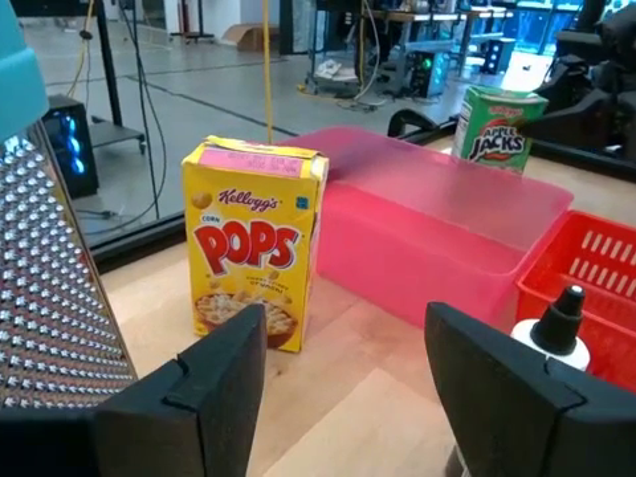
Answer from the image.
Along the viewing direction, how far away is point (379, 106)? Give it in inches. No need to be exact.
168 in
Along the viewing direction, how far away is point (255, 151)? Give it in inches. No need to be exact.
9 in
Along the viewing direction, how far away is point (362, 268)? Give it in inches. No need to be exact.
13 in
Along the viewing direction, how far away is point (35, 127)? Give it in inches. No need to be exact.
4 in
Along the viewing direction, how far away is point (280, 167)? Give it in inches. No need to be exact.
9 in
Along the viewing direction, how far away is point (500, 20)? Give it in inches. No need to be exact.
170 in
